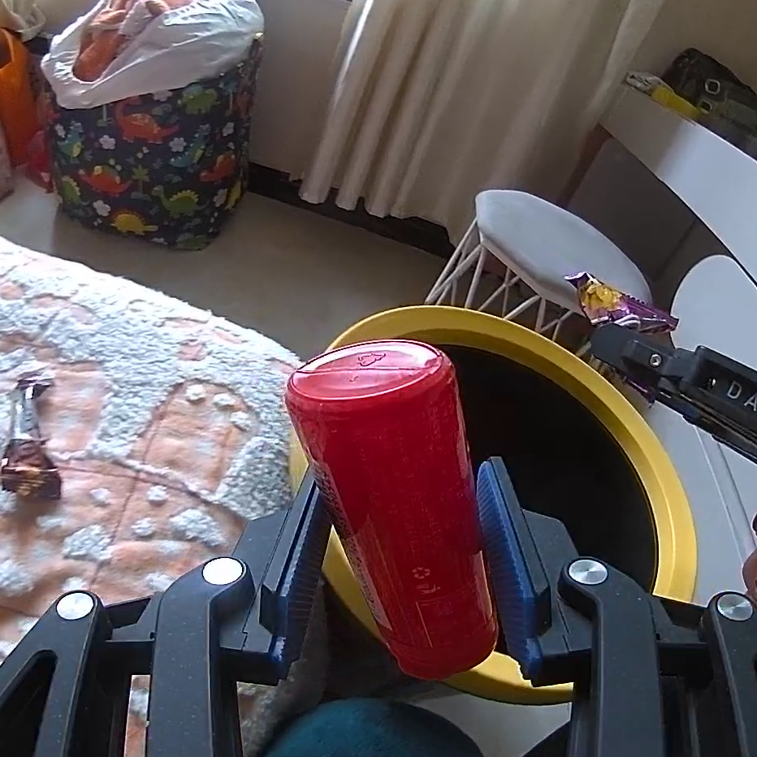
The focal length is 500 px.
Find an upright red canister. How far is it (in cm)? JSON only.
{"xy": [400, 502], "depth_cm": 9.7}
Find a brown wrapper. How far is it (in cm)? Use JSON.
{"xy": [27, 453], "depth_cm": 18.1}
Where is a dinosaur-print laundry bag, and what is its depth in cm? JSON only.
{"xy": [157, 153], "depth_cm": 91.3}
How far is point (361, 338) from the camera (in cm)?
30.7
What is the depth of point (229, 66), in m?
0.880
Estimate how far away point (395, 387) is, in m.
0.092
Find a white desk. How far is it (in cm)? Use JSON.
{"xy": [725, 177], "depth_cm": 65.8}
